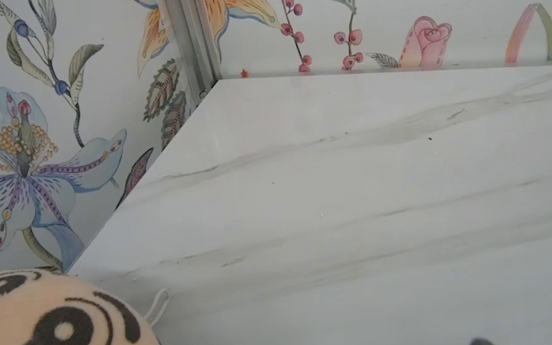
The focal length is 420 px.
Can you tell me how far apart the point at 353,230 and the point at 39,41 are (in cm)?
29.1

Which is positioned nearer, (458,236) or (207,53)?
(458,236)

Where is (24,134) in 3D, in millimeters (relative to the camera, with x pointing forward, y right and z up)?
(337, -207, 31)

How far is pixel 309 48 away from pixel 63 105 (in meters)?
0.29

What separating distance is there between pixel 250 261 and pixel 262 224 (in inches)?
1.28

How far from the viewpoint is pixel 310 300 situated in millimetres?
260

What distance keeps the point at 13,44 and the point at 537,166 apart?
0.40 meters

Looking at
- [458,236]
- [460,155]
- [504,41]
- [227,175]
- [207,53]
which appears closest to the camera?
[458,236]

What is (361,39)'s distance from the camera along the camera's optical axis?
494 millimetres

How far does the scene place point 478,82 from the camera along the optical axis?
407 millimetres

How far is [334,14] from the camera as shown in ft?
1.59

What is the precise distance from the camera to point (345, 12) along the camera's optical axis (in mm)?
481

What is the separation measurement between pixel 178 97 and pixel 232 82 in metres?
0.08

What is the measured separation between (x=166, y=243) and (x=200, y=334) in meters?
0.08

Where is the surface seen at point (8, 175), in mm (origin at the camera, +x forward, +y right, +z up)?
(328, -212, -1)

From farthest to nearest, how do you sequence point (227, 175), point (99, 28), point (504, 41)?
point (504, 41) > point (99, 28) > point (227, 175)

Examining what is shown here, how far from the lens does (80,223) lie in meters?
0.40

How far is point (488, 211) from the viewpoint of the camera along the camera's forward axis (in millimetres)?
286

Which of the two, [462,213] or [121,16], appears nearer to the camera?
[462,213]

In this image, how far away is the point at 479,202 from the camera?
294 millimetres

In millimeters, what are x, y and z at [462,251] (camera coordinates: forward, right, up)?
(266, 111, -43)

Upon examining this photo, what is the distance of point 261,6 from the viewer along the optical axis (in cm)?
50.3

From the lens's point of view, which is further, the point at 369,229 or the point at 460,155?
the point at 460,155
